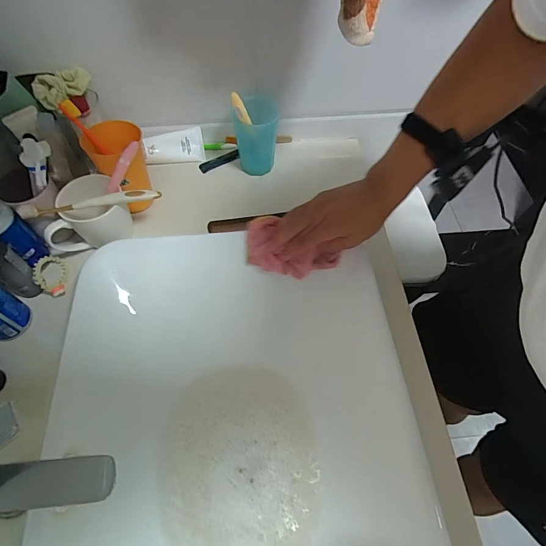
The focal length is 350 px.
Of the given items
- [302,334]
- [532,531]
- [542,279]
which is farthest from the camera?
[532,531]

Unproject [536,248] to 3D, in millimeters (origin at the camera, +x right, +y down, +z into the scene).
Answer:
(288, -26, 382)

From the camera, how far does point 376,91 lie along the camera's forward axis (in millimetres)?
619

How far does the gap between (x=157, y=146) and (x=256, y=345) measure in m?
0.399

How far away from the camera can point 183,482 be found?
0.438 metres

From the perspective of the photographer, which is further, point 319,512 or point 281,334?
point 281,334

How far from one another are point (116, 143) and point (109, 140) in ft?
0.039

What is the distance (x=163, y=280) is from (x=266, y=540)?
345mm

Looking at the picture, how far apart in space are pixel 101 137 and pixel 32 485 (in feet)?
1.505

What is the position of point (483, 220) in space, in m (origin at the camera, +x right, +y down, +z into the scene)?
(0.948, -0.235, 1.575)

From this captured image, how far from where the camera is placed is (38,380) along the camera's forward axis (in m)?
0.477

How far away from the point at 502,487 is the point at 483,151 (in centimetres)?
55.8

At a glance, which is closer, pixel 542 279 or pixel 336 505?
pixel 542 279

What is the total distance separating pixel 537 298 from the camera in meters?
0.336

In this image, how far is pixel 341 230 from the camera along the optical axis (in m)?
0.449

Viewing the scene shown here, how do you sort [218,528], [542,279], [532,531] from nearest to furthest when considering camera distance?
[542,279] → [218,528] → [532,531]

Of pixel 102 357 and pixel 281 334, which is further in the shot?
pixel 281 334

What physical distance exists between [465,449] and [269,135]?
3.778 ft

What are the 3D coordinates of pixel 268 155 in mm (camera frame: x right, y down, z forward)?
(-8, -212, 631)

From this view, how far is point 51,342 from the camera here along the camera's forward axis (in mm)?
515

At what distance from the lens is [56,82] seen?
516mm

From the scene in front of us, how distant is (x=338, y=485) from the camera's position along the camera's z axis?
1.411ft

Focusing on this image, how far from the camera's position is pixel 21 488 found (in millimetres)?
291
